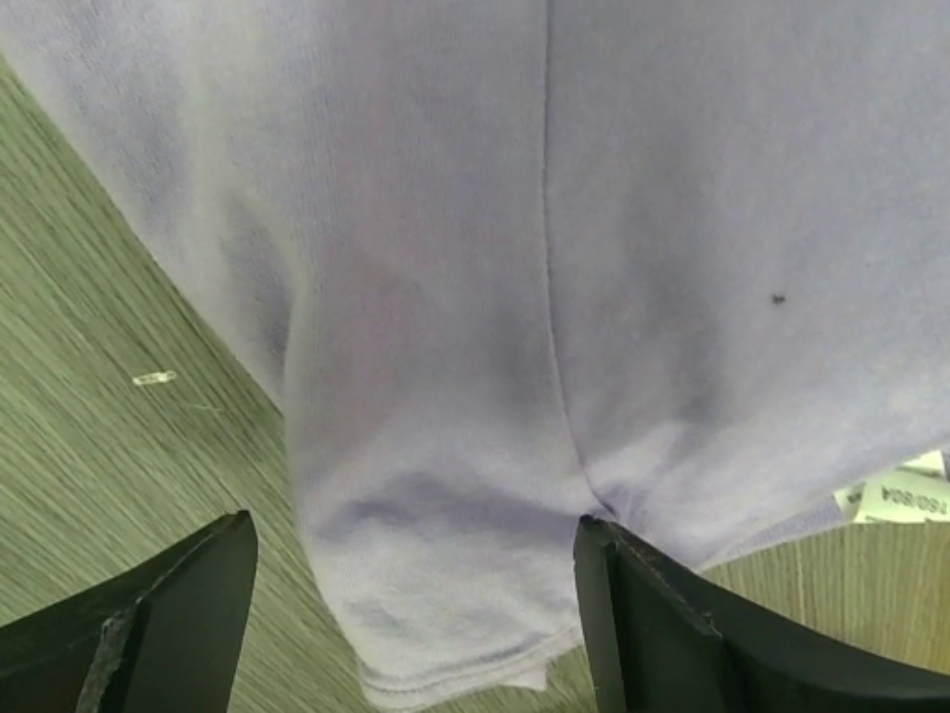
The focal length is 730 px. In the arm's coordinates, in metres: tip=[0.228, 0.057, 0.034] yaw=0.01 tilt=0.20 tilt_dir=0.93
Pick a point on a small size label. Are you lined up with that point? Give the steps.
Small size label: at (898, 496)
Spot straight below the gripper: (411, 501)
Offset right in the image ≈ 0.121 m
Offset up in the image ≈ -0.012 m
Image right, in the arm's axes = (cos(yaw), sin(yaw)) = (cos(0.01), sin(0.01)) = (1.000, 0.010)
Image up, in the arm's axes = (-sin(yaw), cos(yaw)) = (-0.010, 1.000)
Move = offset right × image right + offset up × image up = 0.121 × (1.000, 0.010) + (-0.012) × (-0.010, 1.000) = (0.121, -0.011) m
Target = tip + move = (0.228, 0.057) + (0.121, -0.011) = (0.349, 0.046) m
Length of the move = √(0.121² + (-0.011)²) = 0.121 m
Lined up (within 0.02 m)? 0.121 ≥ 0.02, so no
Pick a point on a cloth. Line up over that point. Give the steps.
Cloth: at (659, 268)
Spot straight below the gripper: (411, 501)
Offset right in the image ≈ 0.048 m
Offset up in the image ≈ 0.049 m
Image right, in the arm's axes = (cos(yaw), sin(yaw)) = (cos(0.01), sin(0.01)) = (1.000, 0.010)
Image up, in the arm's axes = (-sin(yaw), cos(yaw)) = (-0.010, 1.000)
Move = offset right × image right + offset up × image up = 0.048 × (1.000, 0.010) + 0.049 × (-0.010, 1.000) = (0.048, 0.049) m
Target = tip + move = (0.228, 0.057) + (0.048, 0.049) = (0.276, 0.106) m
Length of the move = √(0.048² + 0.049²) = 0.069 m
Lined up before moving (within 0.02 m)? 0.069 ≥ 0.02, so no
